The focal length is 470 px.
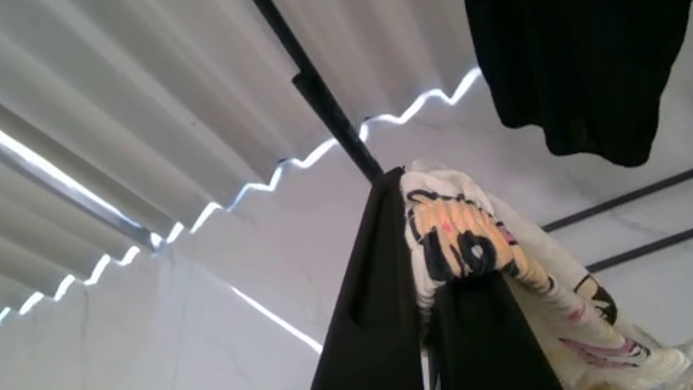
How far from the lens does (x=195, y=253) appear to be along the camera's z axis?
161.2cm

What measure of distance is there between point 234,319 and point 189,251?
1.108 ft

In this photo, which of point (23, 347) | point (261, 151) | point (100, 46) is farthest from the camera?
point (23, 347)

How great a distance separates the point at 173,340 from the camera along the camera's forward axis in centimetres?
147.7

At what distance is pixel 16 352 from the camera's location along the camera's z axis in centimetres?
179.2

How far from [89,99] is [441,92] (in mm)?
839

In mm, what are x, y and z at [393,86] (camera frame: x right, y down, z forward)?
(118, -272, 1184)

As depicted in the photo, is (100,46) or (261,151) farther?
(261,151)

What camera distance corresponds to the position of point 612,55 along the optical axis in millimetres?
610

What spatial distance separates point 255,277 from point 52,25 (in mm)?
837

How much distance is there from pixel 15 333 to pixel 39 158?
1054 mm

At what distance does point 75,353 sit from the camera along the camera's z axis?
164.9cm

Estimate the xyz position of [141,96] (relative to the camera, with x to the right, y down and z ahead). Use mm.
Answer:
(-470, -224, 1094)

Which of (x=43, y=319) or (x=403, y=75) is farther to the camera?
(x=43, y=319)

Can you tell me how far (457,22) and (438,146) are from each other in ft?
1.251

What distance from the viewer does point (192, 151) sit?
1.212 m

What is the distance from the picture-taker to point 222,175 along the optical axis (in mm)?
1286

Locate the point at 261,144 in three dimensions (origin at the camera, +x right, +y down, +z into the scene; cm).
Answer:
(-21.9, -13.0, 122.5)

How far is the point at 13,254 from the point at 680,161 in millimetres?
1912

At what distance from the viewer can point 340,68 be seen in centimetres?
113.0

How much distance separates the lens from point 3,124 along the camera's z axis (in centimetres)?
109.4

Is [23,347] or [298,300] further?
[23,347]

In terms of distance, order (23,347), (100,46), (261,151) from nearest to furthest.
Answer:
(100,46) → (261,151) → (23,347)
